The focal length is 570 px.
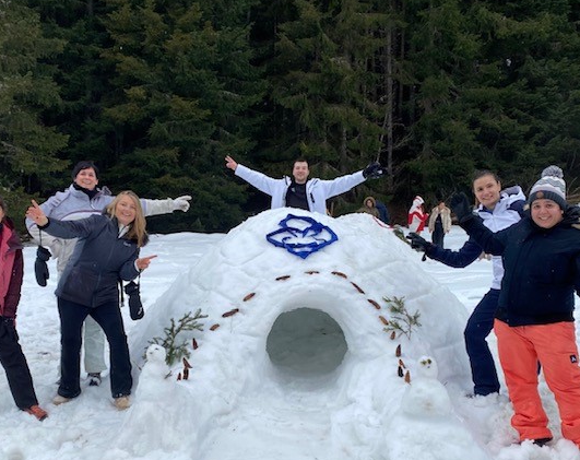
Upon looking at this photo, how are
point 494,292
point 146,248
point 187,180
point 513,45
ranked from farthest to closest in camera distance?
point 513,45 → point 187,180 → point 146,248 → point 494,292

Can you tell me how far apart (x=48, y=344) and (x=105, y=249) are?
222cm

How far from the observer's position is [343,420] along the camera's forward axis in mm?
3598

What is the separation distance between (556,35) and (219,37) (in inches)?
409

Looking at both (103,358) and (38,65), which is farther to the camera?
(38,65)

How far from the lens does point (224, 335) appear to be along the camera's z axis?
3989 millimetres

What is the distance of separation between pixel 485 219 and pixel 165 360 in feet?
8.25

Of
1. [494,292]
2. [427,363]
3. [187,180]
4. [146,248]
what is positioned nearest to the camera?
[427,363]

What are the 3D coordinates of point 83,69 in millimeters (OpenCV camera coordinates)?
(-5910, -4596, 16252)

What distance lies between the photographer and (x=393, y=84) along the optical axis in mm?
20772

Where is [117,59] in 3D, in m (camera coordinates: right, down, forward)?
(-4.65, -4.59, 15.34)

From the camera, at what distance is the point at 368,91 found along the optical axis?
1982 cm

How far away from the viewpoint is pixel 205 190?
15.4 meters

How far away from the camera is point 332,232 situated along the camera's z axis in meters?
4.56

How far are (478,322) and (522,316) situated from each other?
679 mm

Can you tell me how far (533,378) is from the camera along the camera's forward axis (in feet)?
11.9

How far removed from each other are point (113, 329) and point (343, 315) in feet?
5.40

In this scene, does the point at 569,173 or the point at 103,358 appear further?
the point at 569,173

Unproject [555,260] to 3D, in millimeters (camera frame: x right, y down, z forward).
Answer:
(1532, 177, 3366)

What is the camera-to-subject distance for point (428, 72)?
18433 mm

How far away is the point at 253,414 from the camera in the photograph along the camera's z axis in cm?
375

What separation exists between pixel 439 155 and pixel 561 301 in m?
15.3

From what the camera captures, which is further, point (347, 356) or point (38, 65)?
point (38, 65)
